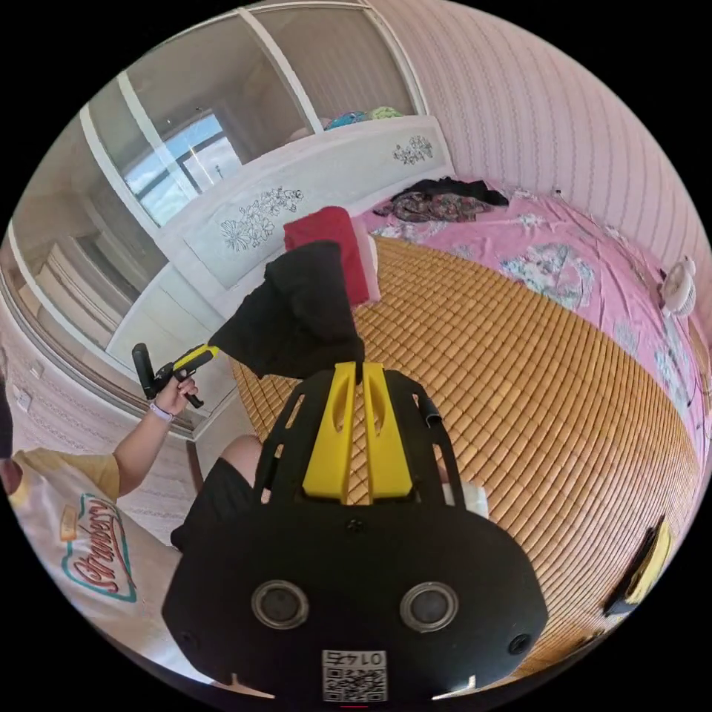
Q1. The spot at 462,368 and the spot at 263,227: which is further from the camera? Reply in plain English.
A1. Checking the spot at 462,368 against the spot at 263,227, the farther from the camera turns out to be the spot at 263,227.

Q2. Give the depth of the spot at 480,470 relative to the camera. In inches, please. A rough figure will do. Reply in plain English.
A2. The distance from the camera to the spot at 480,470 comes out to 11 inches.

Q3. Can you tell if the spot at 494,403 is closer to the camera than the spot at 367,329?
A3. Yes

Q4. Tell me the distance between the camera and the spot at 532,277. In inches, please. A rough figure will do. Reply in plain English.
A4. In this image, the depth of the spot at 532,277 is roughly 17 inches.

Q5. So how far away from us is the spot at 230,204 in this picture in inches? A rough figure will do. Reply in plain English.
A5. The estimated depth of the spot at 230,204 from the camera is 23 inches.

Q6. Work out how far the spot at 480,470 is from the spot at 494,403. In inches, please. A rough figure will do. Reply in plain English.
A6. The real-world distance between the spot at 480,470 and the spot at 494,403 is approximately 5 inches.

